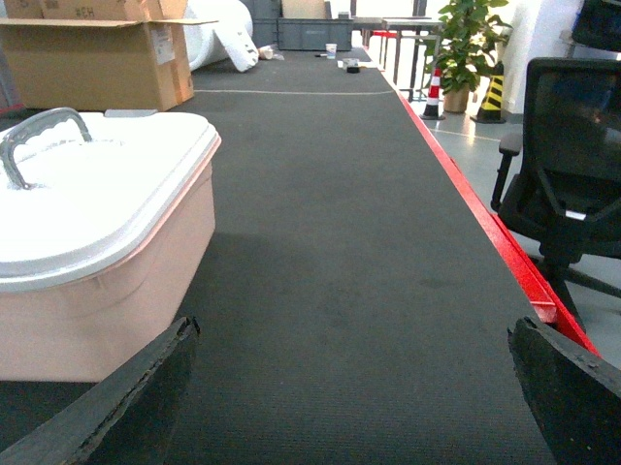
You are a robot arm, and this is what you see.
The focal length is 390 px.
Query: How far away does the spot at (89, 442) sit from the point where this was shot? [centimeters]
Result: Approx. 6.3 cm.
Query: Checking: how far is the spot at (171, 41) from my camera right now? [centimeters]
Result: Approx. 121.6 cm.
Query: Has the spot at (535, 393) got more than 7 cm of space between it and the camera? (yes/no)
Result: Yes.
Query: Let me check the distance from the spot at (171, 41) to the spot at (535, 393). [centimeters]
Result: Approx. 140.5 cm.
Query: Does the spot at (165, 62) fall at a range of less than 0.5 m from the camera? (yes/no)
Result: No.
